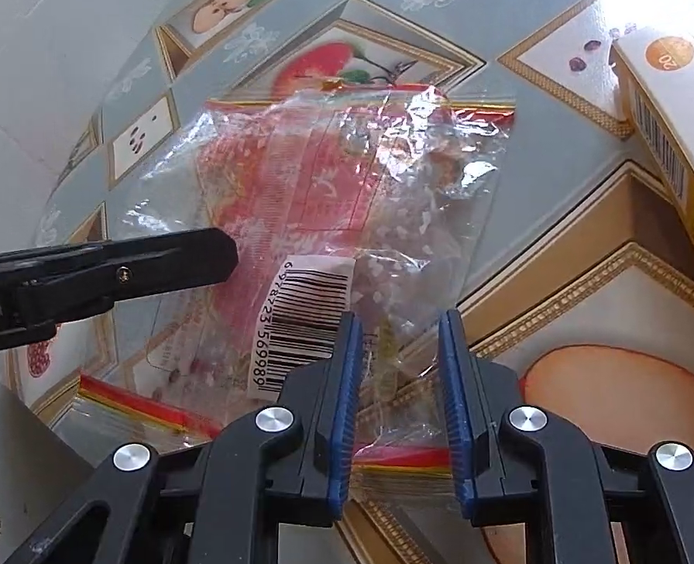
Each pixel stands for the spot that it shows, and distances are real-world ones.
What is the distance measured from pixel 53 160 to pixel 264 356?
0.397 meters

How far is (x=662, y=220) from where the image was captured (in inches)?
4.38

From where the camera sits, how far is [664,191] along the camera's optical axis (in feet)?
0.373

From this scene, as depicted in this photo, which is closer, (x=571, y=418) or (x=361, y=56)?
(x=571, y=418)

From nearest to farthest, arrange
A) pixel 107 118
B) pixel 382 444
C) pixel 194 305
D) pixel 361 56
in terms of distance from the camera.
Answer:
pixel 382 444 → pixel 194 305 → pixel 361 56 → pixel 107 118

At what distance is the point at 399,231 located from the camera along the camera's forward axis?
0.135 metres

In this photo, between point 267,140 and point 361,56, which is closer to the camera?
point 267,140

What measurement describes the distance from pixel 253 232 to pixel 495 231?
0.260 feet

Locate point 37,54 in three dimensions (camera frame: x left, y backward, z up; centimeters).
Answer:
(31.6, -35.9, 20.6)

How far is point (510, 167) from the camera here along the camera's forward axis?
145mm

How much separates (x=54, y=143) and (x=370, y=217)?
41.3cm

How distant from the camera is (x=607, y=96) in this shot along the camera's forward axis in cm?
13.6

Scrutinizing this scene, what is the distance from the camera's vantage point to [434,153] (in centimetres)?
14.9

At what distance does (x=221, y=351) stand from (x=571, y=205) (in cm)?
12.9

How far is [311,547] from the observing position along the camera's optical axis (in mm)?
125

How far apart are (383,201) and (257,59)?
0.618 ft

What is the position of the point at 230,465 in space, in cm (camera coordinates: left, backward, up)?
(1.9, -7.2, -3.0)

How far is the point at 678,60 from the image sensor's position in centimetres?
9.3

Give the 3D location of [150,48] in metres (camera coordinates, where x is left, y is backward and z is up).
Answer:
(0.190, -0.378, 0.207)

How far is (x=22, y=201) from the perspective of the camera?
1.229 feet

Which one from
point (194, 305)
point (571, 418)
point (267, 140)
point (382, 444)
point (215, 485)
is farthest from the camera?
point (194, 305)

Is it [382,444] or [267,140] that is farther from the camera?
[267,140]

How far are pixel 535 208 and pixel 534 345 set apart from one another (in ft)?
0.141
